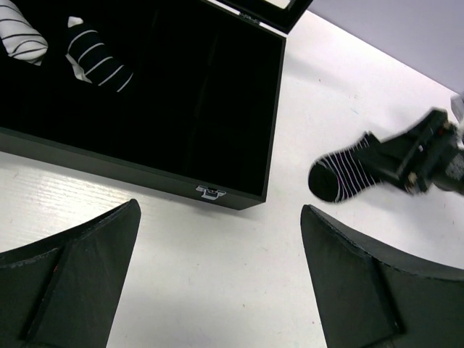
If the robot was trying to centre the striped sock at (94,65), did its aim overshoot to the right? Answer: yes
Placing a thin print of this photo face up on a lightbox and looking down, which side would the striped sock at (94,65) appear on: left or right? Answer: left
